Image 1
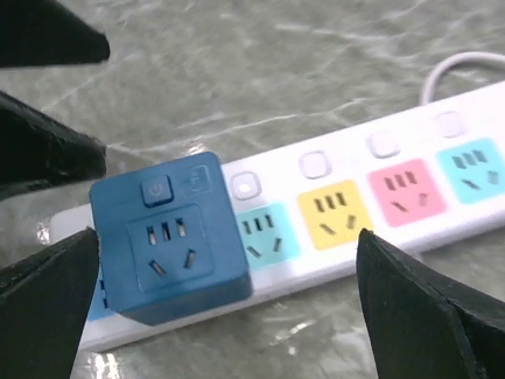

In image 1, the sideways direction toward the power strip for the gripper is right.
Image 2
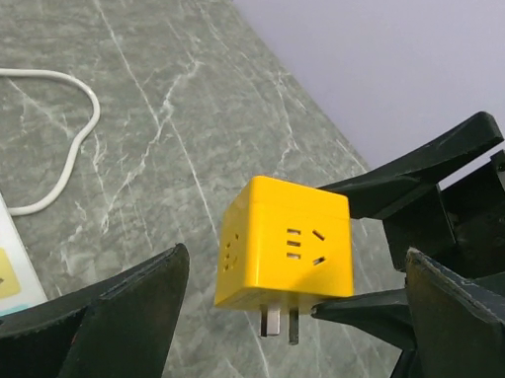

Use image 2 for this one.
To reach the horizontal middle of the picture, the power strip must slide right.
